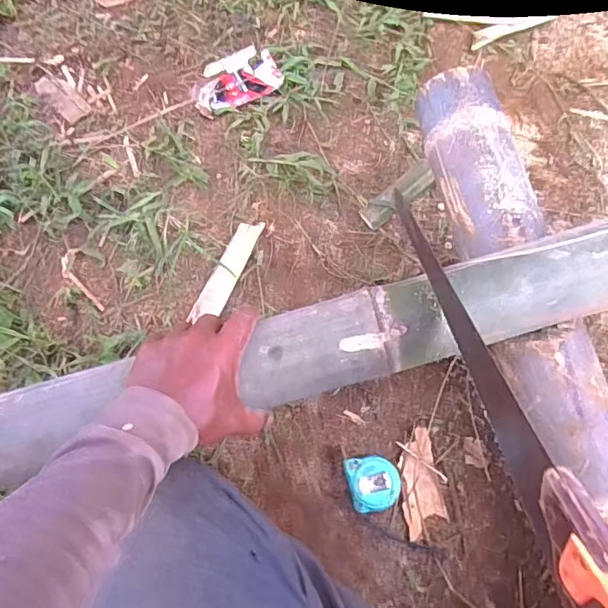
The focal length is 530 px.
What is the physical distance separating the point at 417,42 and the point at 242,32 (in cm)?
30.3

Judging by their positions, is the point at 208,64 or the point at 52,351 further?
the point at 208,64

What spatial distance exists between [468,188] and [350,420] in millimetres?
307

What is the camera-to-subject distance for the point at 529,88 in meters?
0.864

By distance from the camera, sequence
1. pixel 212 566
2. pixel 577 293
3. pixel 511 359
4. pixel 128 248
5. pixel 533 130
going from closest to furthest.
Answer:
pixel 212 566, pixel 577 293, pixel 511 359, pixel 128 248, pixel 533 130

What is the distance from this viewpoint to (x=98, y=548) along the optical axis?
324 mm

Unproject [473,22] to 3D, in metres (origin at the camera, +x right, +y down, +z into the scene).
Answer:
(0.294, -0.489, 0.921)

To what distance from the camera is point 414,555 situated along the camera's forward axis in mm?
588

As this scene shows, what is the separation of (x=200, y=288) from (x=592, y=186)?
586mm

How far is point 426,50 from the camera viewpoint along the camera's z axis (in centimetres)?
87.7

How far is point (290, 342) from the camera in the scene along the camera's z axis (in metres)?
0.476

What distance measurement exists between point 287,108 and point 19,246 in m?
0.451

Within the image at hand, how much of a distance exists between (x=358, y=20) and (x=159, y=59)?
0.351 m

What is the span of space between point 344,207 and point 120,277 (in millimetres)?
327

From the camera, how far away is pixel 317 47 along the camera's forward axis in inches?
35.24

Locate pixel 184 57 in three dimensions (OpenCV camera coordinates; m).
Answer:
(-0.204, -0.420, 0.904)

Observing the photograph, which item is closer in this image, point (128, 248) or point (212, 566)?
point (212, 566)

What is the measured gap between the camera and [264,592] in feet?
1.465

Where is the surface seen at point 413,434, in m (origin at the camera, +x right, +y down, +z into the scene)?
(0.130, 0.154, 0.629)

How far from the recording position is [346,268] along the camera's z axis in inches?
28.57

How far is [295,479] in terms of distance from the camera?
62.9cm

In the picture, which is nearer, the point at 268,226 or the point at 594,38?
the point at 268,226

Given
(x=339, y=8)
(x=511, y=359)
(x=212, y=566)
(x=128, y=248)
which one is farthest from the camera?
(x=339, y=8)
